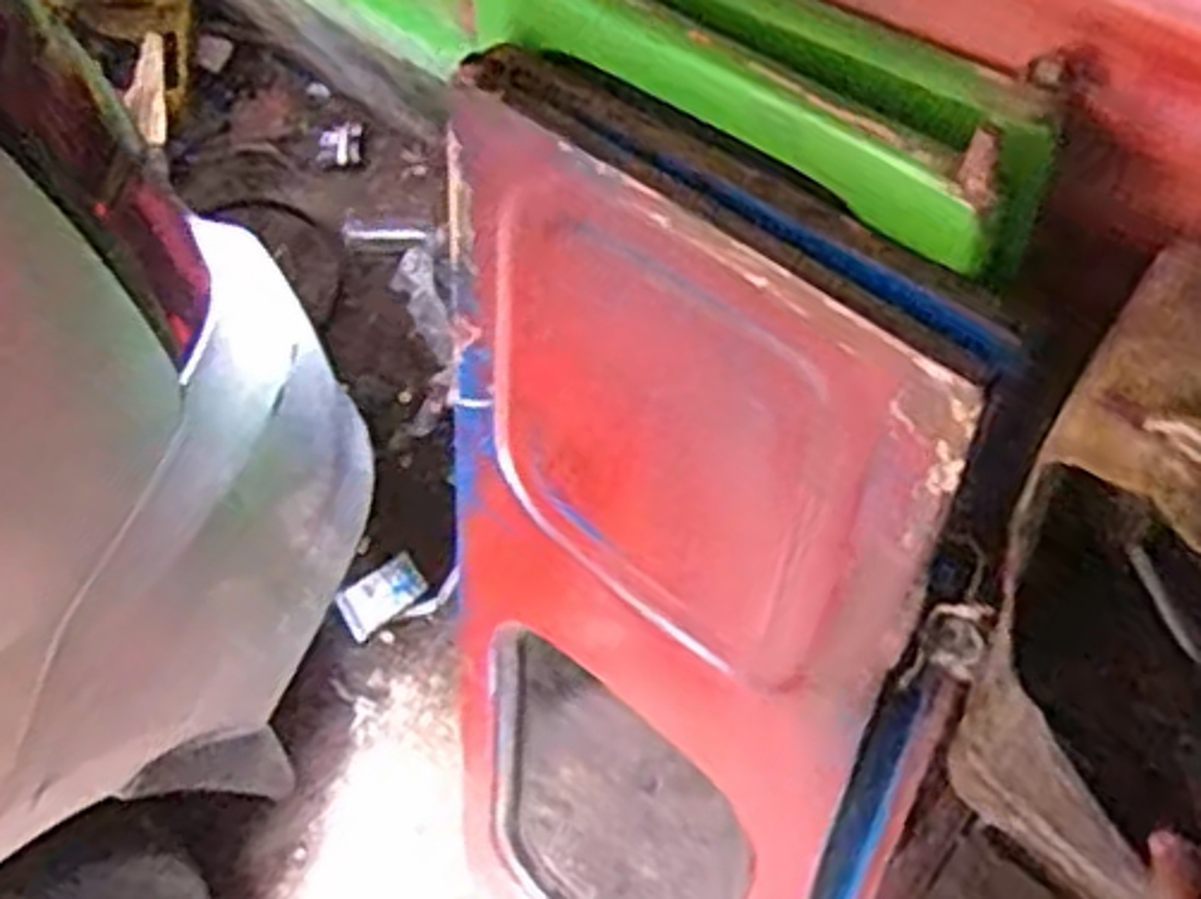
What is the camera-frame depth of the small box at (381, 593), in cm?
170.4
